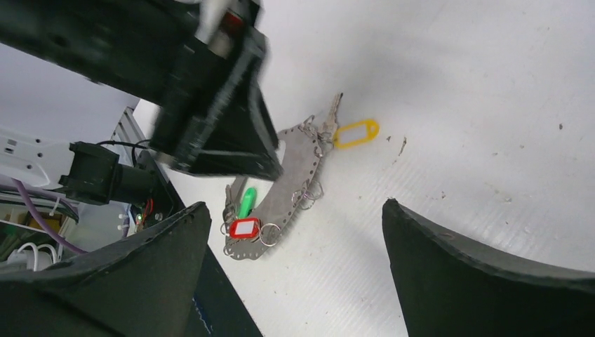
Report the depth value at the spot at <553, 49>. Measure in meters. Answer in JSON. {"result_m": 0.216}
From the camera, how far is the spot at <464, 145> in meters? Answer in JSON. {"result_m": 0.236}
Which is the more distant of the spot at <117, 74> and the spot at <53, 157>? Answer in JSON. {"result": "spot at <53, 157>"}
